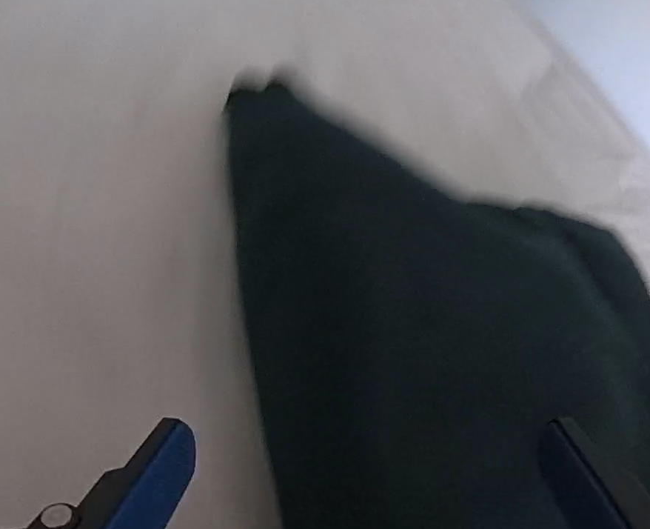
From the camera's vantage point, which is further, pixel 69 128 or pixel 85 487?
pixel 69 128

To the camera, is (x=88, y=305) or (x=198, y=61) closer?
(x=88, y=305)

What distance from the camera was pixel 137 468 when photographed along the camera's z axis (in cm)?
8.3

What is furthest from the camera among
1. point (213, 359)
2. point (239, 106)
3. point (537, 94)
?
point (537, 94)

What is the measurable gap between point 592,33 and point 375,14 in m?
1.46

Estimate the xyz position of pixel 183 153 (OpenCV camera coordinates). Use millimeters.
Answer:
(-72, -56, 219)

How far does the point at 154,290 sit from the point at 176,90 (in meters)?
0.13

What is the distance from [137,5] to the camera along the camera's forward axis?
0.28m

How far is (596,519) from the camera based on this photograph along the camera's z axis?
0.07 meters

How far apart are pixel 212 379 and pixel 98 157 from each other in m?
0.12

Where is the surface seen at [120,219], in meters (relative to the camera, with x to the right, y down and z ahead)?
(-0.090, -0.020, 0.186)

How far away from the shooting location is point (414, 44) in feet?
1.26

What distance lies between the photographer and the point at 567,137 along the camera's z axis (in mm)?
403

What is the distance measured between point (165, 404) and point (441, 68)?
0.35 meters

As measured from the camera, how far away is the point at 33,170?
18.2cm

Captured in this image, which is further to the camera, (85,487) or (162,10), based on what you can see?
(162,10)

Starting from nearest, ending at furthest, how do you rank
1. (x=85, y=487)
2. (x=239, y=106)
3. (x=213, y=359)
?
(x=85, y=487) → (x=213, y=359) → (x=239, y=106)

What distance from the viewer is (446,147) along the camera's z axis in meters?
0.30

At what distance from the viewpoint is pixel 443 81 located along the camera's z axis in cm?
36.1

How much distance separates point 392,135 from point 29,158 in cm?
21.7

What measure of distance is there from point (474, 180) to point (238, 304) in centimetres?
19.1

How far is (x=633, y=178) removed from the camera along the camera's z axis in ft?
1.39

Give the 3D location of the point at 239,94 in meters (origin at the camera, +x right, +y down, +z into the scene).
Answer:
(-0.050, -0.098, 0.249)
